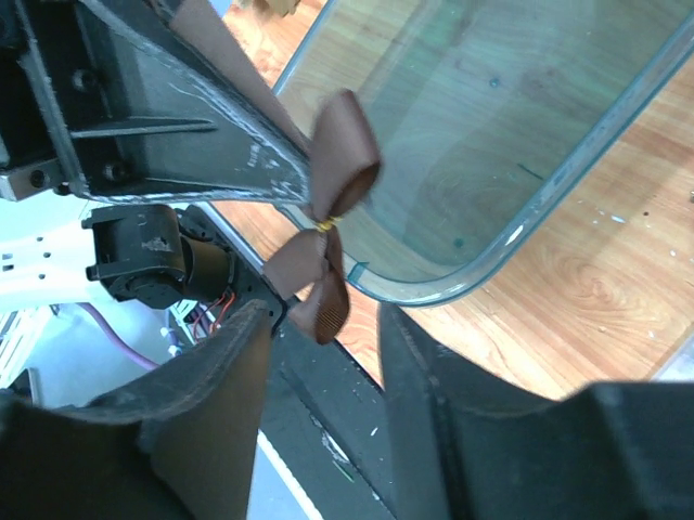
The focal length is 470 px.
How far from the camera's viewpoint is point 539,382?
0.334 m

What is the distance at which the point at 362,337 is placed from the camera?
41.2 centimetres

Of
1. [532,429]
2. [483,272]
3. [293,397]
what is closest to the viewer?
[532,429]

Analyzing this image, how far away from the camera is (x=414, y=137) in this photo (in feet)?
1.368

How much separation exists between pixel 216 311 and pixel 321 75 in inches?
10.69

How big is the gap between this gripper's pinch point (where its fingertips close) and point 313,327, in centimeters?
0.9

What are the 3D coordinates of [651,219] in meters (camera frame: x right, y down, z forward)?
(0.201, -0.027, 0.314)

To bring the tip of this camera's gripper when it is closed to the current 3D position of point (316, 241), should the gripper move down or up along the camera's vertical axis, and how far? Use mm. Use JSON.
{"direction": "up", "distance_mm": 23}

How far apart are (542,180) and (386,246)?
13.5 centimetres

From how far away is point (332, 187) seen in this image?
4.55 inches

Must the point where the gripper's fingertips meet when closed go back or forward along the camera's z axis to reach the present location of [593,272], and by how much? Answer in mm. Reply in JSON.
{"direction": "forward", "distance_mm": 178}

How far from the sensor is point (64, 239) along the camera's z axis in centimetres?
37.6

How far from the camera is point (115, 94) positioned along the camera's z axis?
0.476ft

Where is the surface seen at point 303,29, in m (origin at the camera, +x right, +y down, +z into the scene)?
(-0.049, -0.256, 0.512)

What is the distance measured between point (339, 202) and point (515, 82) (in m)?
0.318

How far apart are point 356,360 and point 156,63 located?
0.325m

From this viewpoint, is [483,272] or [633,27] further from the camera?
[633,27]

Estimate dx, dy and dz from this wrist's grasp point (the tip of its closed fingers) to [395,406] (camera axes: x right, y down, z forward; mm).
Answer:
(24, 16, -45)

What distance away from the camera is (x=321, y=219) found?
0.431 feet

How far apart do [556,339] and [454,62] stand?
0.246 meters

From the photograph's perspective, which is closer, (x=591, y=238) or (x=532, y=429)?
(x=532, y=429)

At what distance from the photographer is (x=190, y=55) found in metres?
0.130

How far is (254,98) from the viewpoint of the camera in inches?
5.32

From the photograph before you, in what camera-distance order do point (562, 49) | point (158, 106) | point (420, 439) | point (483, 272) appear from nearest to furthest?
point (420, 439) → point (158, 106) → point (483, 272) → point (562, 49)

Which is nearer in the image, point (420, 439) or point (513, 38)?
point (420, 439)

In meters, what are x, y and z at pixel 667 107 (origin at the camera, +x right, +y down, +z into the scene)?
(0.215, -0.102, 0.319)

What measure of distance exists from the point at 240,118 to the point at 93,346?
23.93 inches
